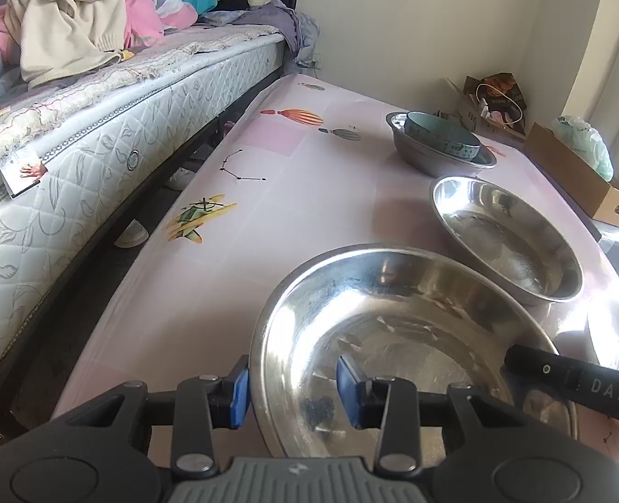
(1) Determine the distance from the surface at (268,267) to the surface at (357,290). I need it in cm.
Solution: Straight line: 7.8 centimetres.
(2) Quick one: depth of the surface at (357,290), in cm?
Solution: The depth is 20.2 centimetres.
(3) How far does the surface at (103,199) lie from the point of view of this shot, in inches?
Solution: The camera is 21.0 inches from the surface at (103,199).
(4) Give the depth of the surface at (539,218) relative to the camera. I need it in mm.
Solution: I'd estimate 353 millimetres.
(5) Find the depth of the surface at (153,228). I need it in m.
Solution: Looks like 0.953 metres.
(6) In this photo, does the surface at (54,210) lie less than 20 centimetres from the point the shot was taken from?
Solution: no
